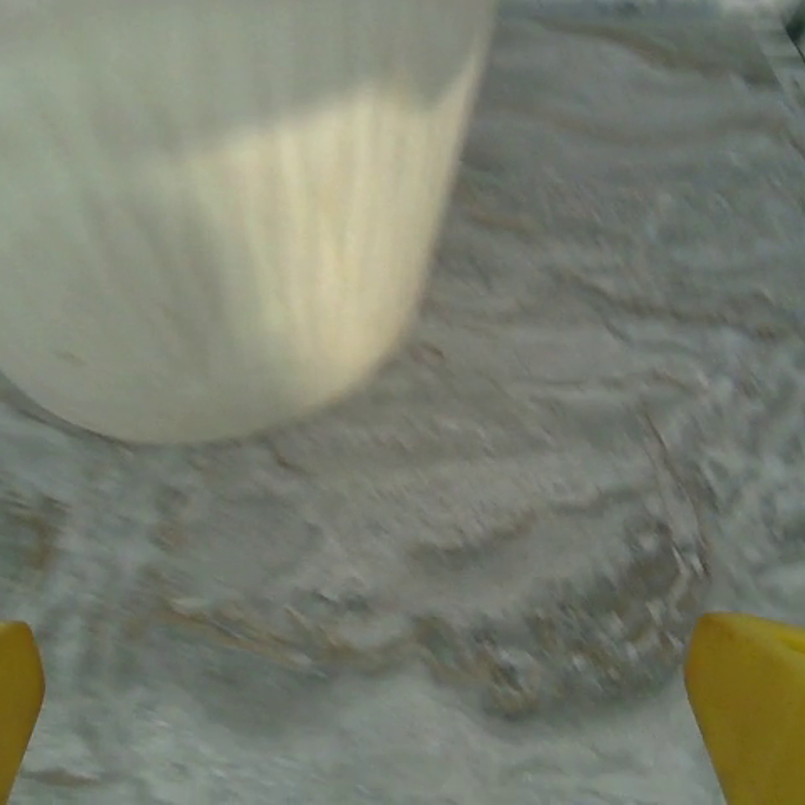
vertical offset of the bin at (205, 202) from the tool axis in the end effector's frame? 0.049 m up
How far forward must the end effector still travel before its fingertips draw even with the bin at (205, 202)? 0.091 m
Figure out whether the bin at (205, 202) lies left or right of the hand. Left
